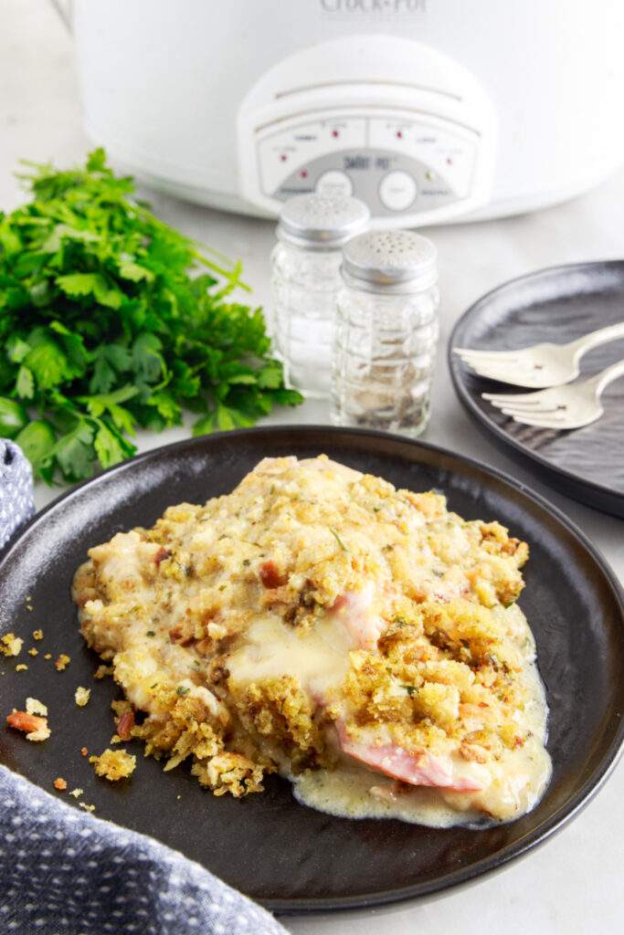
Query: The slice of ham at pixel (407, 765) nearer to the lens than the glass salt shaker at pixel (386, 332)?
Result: yes
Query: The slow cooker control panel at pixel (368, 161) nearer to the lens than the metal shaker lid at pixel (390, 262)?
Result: no
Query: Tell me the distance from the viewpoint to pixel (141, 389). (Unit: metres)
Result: 0.860 metres
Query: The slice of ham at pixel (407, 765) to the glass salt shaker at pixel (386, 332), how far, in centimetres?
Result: 25.9 centimetres
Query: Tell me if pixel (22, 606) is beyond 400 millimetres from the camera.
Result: yes
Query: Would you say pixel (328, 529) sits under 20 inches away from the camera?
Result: no
